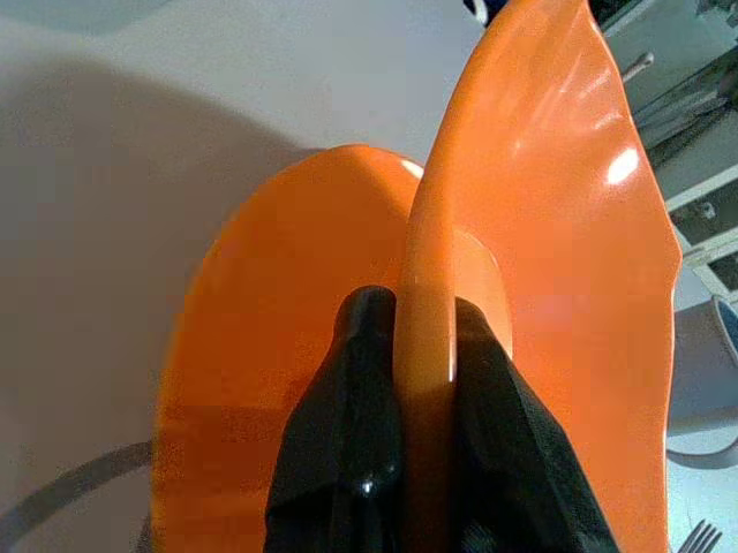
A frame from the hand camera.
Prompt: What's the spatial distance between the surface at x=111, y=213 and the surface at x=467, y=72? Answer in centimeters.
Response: 11.5 centimeters

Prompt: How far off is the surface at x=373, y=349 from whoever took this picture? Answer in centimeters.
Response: 6.9 centimeters

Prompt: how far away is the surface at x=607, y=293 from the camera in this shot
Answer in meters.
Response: 0.201 meters

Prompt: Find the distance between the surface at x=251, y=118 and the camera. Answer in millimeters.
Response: 200 millimeters

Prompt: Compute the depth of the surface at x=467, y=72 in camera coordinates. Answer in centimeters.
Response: 8.7 centimeters

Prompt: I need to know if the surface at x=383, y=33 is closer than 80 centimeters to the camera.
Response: yes

